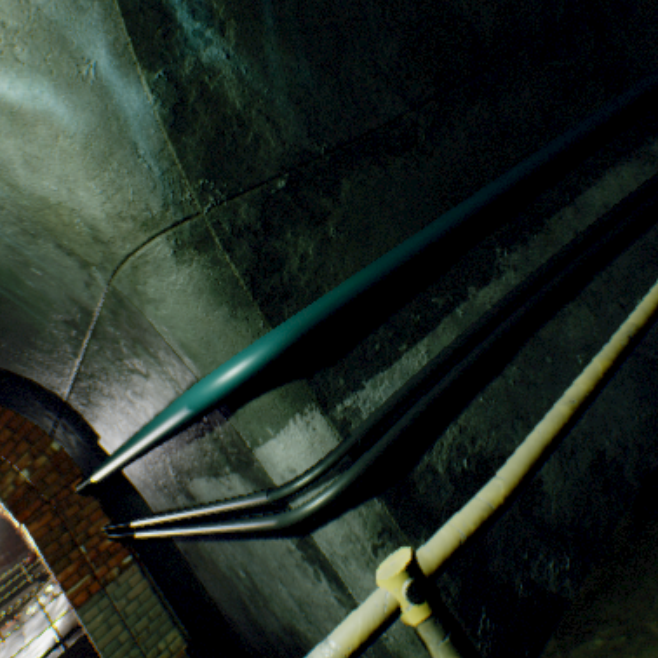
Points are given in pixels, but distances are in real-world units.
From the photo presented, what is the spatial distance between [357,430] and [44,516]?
16.5 feet

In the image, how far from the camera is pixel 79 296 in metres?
2.67

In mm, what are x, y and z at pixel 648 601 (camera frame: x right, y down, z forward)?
(1237, 1025, 2326)

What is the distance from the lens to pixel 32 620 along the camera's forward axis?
1819 cm

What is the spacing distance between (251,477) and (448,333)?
3.64ft

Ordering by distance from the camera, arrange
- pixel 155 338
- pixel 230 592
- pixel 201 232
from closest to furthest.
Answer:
pixel 201 232, pixel 155 338, pixel 230 592

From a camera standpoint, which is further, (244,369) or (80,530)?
(80,530)

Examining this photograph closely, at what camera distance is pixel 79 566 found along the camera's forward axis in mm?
6139

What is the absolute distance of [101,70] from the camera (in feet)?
6.35

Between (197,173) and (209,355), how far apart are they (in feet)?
2.42

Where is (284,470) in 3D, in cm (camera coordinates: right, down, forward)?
(-17, 54, 233)

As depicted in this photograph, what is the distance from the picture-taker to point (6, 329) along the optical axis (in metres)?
3.69

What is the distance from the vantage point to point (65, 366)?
376 cm

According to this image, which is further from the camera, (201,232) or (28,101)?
(201,232)

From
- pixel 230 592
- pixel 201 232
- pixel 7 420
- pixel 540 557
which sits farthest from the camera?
pixel 7 420

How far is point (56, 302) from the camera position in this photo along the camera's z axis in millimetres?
2880

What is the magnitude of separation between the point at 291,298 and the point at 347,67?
1206 millimetres

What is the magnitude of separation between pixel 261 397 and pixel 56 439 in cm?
462

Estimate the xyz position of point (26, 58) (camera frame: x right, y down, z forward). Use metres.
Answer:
(-1.04, -0.94, 1.82)

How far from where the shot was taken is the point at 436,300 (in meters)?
2.72

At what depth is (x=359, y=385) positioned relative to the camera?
7.99 feet

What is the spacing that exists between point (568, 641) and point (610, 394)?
1.17 metres

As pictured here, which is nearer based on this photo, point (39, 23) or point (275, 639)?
point (39, 23)
